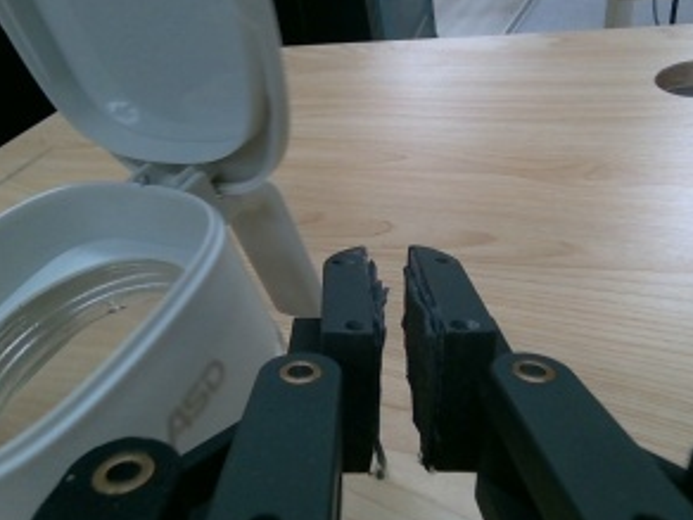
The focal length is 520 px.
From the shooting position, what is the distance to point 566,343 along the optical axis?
0.186 m

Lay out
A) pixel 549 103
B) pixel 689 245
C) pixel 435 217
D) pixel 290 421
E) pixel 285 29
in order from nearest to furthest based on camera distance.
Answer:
pixel 290 421
pixel 689 245
pixel 435 217
pixel 549 103
pixel 285 29

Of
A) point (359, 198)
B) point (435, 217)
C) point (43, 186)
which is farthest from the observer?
point (43, 186)

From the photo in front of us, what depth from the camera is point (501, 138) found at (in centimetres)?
29.7

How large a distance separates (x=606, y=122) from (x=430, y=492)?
23.0 centimetres

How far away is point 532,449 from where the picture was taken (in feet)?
0.187

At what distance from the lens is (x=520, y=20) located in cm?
206.2

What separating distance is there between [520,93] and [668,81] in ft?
0.273

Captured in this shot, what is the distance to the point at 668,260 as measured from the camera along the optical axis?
0.669 feet

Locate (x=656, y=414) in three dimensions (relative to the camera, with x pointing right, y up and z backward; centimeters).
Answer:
(9.6, -4.8, -15.9)

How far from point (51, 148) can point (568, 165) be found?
0.415 m

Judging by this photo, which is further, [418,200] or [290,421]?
[418,200]

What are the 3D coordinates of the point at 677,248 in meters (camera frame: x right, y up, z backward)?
(0.134, 0.005, -0.208)

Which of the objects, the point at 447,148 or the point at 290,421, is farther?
the point at 447,148

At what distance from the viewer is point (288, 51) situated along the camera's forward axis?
49.7cm

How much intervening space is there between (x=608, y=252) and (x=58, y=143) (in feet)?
1.460

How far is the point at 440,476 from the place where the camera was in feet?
0.525

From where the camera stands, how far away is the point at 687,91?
0.292 meters

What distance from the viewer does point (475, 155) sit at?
290 millimetres

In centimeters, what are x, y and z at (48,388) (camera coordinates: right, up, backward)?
(-13.3, -5.7, -22.8)

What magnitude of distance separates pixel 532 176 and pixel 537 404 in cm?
22.1

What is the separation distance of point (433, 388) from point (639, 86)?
1.005 ft

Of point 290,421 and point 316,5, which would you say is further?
point 316,5
